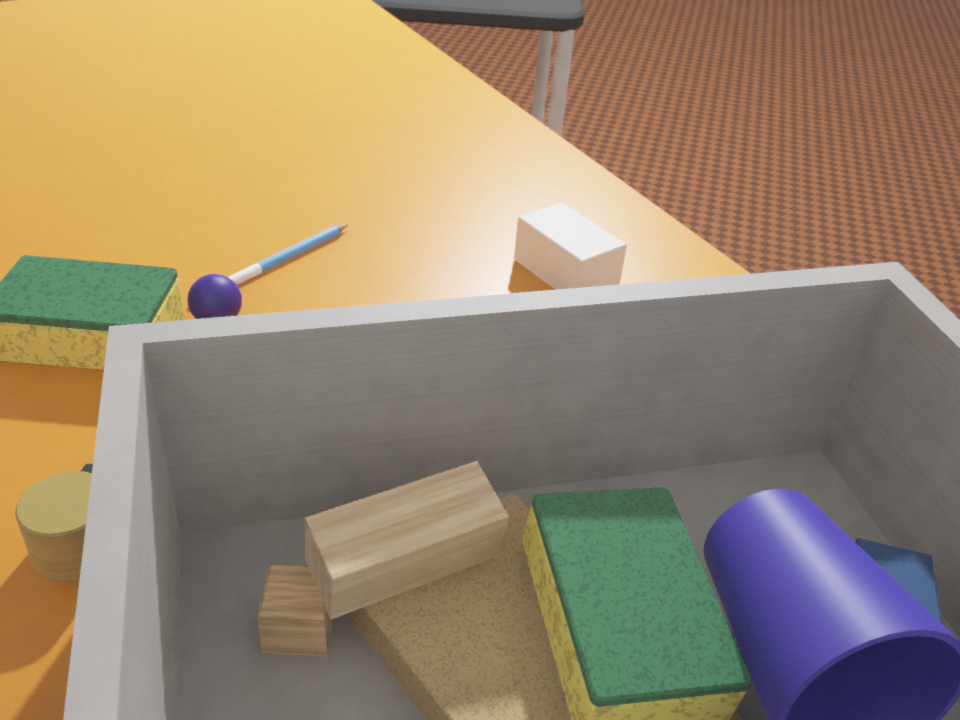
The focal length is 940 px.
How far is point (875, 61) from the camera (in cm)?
283.2
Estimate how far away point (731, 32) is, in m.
2.958
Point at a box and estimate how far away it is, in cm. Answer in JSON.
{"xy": [568, 249], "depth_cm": 62.9}
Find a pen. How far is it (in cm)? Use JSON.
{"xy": [286, 254], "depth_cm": 65.7}
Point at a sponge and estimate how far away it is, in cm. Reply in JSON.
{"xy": [630, 608], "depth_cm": 36.9}
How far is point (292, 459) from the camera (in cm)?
44.6
